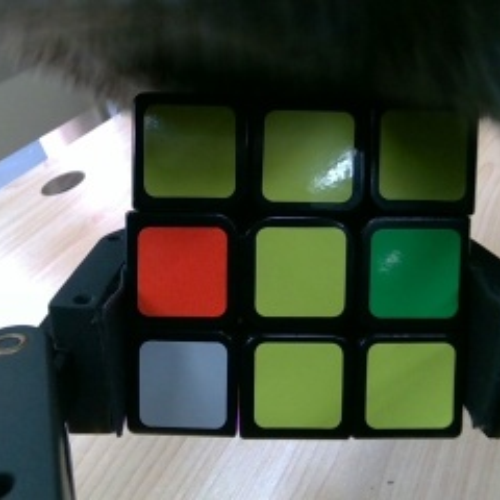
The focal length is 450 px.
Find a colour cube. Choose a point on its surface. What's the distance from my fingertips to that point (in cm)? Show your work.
Where the fingertips would meet: pixel (274, 257), depth ≈ 11.2 cm
Colour cube: pixel (298, 223), depth ≈ 7.9 cm
Forward = object depth − fingertip depth = 7.9 − 11.2 = -3.3 cm
Right of the fingertips ≈ 0.1 cm
Down from the fingertips ≈ -0.6 cm
Total distance = √(forward² + right² + down²) = √((-3.3)² + 0.1² + (-0.6)²) = 3.4 cm
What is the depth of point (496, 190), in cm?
30.4
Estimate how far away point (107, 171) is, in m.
0.482
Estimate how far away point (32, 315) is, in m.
0.313
